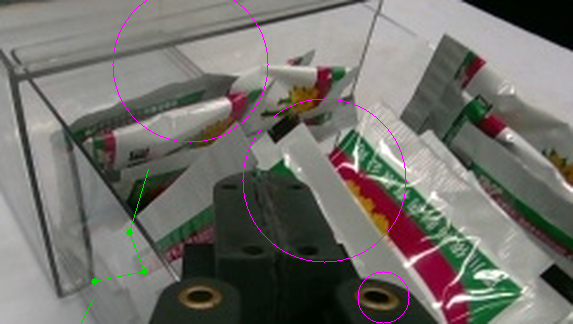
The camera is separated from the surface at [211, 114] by 18.0 centimetres.
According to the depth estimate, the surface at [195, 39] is 17.1 centimetres from the camera.
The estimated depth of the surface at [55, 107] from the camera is 14.9 centimetres.
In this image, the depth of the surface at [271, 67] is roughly 21.3 centimetres.
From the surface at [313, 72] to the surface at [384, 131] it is 8.5 centimetres.
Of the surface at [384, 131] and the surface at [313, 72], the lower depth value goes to the surface at [384, 131].
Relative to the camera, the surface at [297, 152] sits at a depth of 13.2 centimetres.
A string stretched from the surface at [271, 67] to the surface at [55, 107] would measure 9.2 centimetres.
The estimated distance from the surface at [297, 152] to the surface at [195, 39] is 6.4 centimetres.
